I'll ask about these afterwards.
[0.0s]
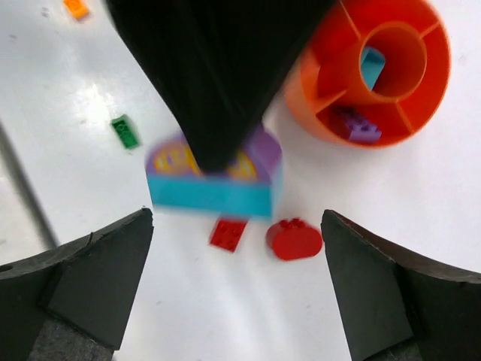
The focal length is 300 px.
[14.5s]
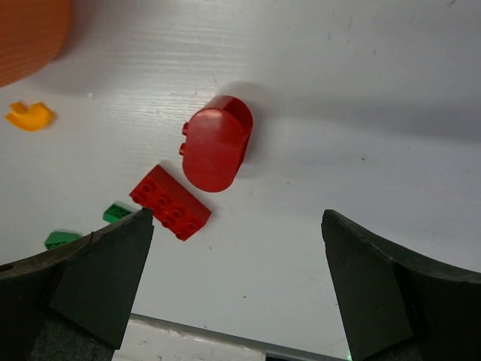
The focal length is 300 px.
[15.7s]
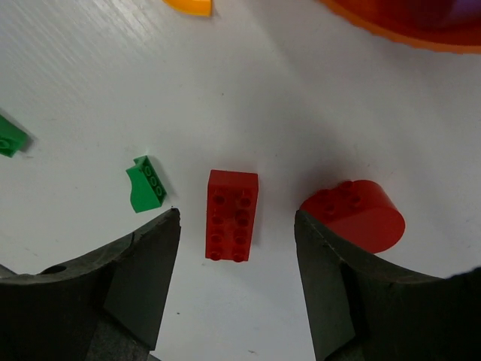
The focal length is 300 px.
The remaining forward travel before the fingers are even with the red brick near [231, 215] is 2.4 cm.
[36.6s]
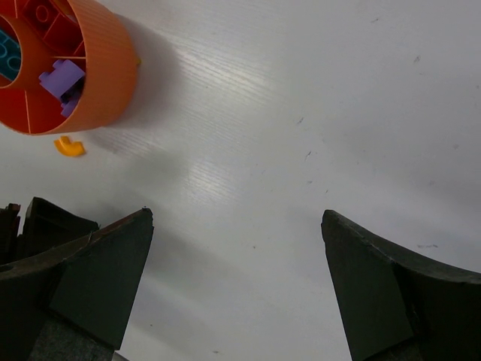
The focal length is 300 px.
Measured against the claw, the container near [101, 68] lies left.
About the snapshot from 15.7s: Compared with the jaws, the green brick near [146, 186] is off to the left.
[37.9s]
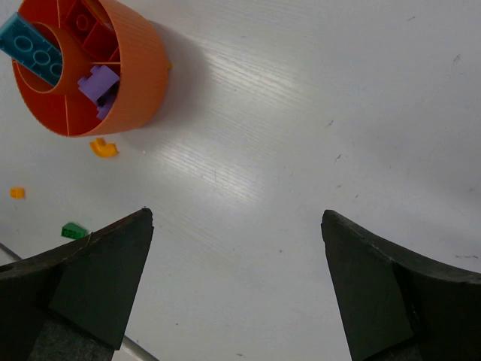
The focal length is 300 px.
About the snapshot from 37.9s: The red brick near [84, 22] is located 25.0 cm from the end effector's fingertips.
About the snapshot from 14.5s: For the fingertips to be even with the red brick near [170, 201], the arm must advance 6.0 cm.
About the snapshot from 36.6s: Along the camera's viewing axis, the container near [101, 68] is 27.3 cm out.
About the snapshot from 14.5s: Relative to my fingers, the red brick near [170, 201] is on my left.
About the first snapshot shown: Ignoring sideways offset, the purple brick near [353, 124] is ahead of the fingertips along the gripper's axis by 14.7 cm.
